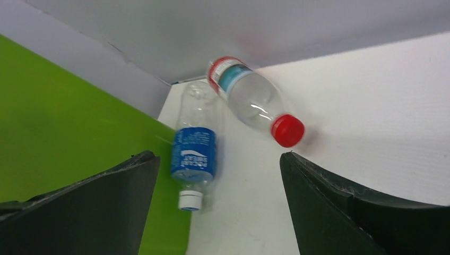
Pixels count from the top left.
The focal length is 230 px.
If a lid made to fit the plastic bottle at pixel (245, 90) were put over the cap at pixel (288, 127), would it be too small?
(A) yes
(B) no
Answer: (B)
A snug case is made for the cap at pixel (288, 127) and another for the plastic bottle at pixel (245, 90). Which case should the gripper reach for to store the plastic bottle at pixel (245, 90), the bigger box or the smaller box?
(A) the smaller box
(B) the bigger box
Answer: (B)
